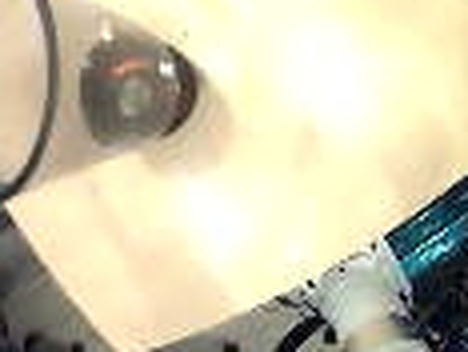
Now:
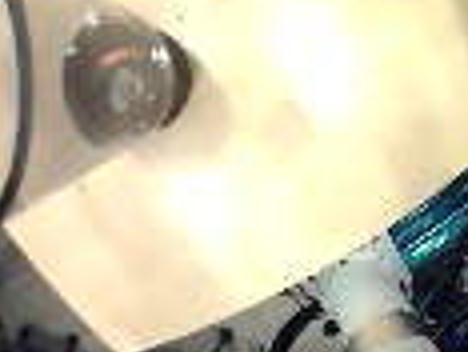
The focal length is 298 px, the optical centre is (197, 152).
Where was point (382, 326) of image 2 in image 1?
[376, 328]
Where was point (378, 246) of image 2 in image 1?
[375, 252]
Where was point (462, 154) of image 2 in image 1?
[460, 162]
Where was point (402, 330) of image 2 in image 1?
[395, 332]
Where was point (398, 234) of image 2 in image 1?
[396, 241]
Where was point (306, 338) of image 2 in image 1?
[306, 348]
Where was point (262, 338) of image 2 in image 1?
out of view
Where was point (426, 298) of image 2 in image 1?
[427, 309]
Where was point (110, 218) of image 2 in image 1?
[118, 219]
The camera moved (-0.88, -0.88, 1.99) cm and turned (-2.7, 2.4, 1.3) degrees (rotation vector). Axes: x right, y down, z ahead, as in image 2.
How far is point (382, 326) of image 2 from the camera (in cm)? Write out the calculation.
In image 1: (376, 328)
Lens distortion: too large to triangulate
Depth by eye ≈ 25.7 cm
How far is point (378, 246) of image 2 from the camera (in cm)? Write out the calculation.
In image 1: (375, 252)
Lens distortion: too large to triangulate
Depth by eye ≈ 36.0 cm
